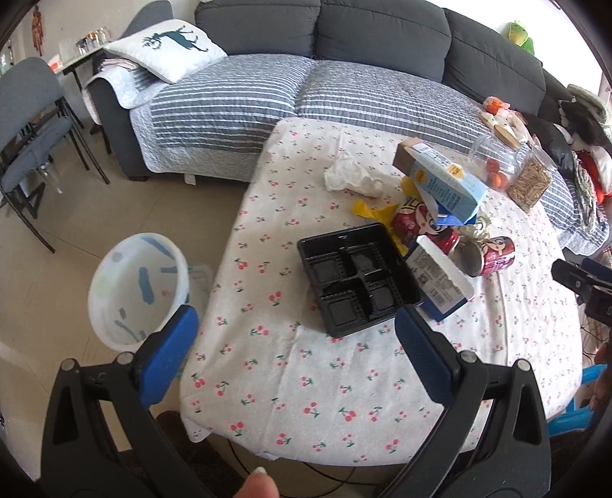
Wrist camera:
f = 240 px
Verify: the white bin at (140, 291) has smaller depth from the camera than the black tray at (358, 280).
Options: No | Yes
No
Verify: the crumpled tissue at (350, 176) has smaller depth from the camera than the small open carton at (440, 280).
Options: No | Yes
No
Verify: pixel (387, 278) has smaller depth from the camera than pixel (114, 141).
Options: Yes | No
Yes
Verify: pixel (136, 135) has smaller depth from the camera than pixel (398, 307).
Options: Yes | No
No
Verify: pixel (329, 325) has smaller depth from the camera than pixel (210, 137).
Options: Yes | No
Yes
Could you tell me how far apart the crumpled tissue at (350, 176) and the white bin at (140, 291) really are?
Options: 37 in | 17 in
17 in
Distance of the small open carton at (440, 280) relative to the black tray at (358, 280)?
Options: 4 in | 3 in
4 in
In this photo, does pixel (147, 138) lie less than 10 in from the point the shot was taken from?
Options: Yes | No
No
